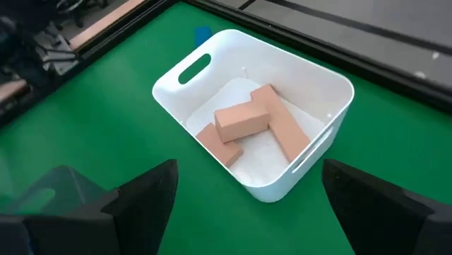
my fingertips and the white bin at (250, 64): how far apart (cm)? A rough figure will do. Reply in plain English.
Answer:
Distance from the claw tips to the white bin at (250, 64) is estimated at 24 cm.
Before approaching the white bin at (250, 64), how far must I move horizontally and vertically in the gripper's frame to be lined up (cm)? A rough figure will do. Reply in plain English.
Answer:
To line the gripper up with the white bin at (250, 64) in its own frame, it should move 2 cm to the right and 3 cm up.
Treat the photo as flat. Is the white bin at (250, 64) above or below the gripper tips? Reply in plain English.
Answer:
In the photo, the white bin at (250, 64) is above the gripper tips.
